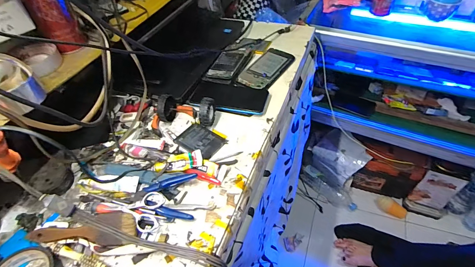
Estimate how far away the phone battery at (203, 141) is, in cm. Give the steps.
Edges: (173, 140), (227, 140)
True size parallel to the image plane ~ 10.2 cm
Size in pixels = 227 - 173 = 54 px
Focal length ~ 270 px
Depth = focal length * true size / size in pixels = 270 * 10.2 / 54 = 51.0 cm
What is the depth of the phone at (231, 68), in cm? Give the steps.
Edges: (203, 79), (252, 51)
True size parallel to the image plane ~ 14.0 cm
Size in pixels = sqrt((252 - 203)**2 + (79 - 51)**2) = 56 px
Depth = focal length * true size / size in pixels = 270 * 14.0 / 56 = 67.5 cm
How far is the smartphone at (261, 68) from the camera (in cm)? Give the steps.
Edges: (236, 81), (294, 56)
True size parallel to the image plane ~ 15.4 cm
Size in pixels = sqrt((294 - 236)**2 + (81 - 56)**2) = 63 px
Depth = focal length * true size / size in pixels = 270 * 15.4 / 63 = 66.0 cm
